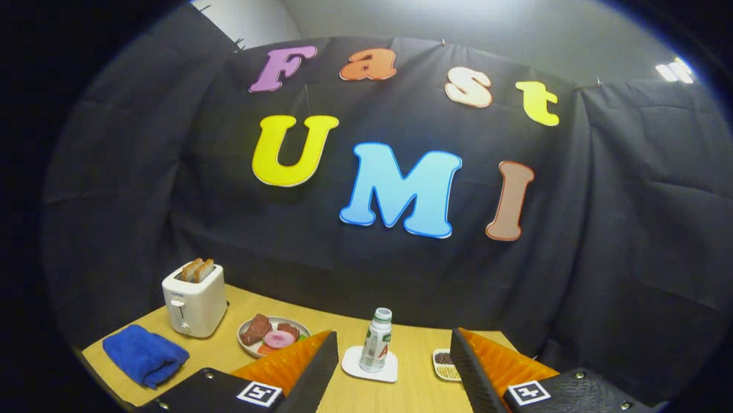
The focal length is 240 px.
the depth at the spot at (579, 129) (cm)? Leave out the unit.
61.5

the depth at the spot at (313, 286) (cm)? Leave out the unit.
77.0

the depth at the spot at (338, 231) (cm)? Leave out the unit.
76.6

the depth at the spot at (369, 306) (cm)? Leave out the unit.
73.6

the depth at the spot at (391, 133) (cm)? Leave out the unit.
76.2

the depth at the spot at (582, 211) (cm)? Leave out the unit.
57.8

